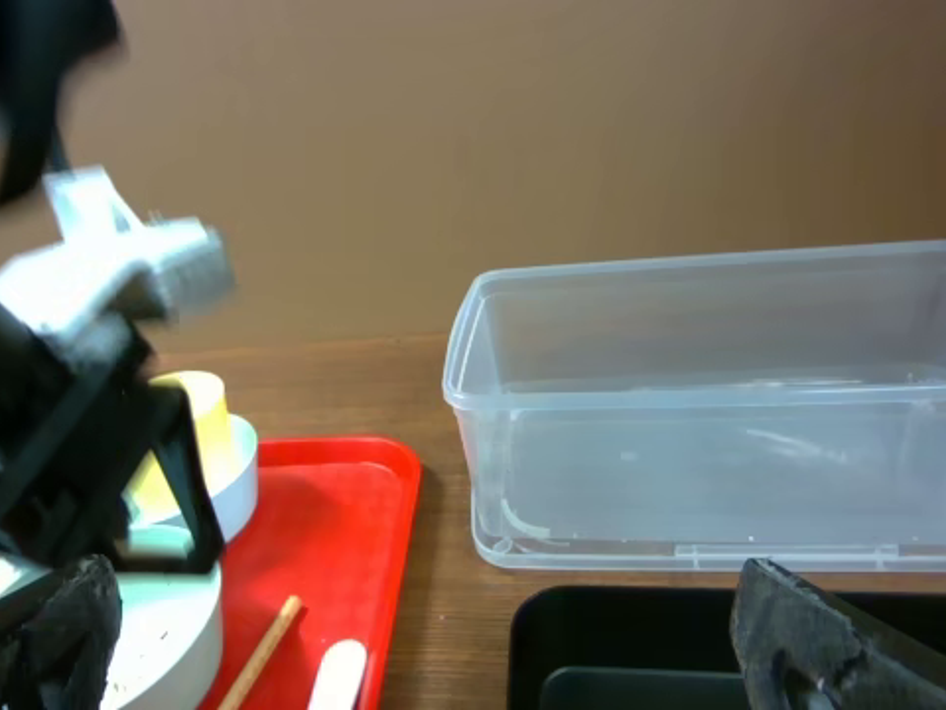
Looking at the image, the stick seen at 255,667 is positioned relative to the red tray seen at 320,549 in this vertical direction: down.
From the jaws, the stick seen at 255,667 is off to the left as seen in the photo.
In image coordinates, the red tray seen at 320,549 lies on the following side of the gripper: left.
